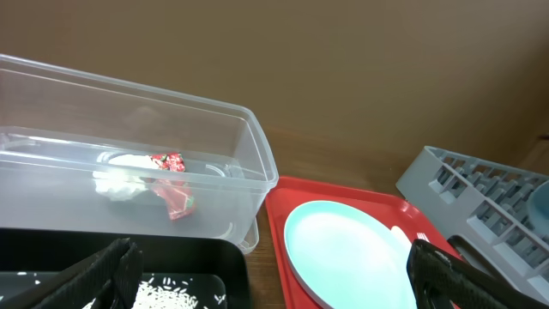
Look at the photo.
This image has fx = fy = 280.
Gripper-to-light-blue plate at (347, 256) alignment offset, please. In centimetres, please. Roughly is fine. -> 9 centimetres right and 20 centimetres down.
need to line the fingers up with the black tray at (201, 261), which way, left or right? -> Left.
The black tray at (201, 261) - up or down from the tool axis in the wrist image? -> Down.
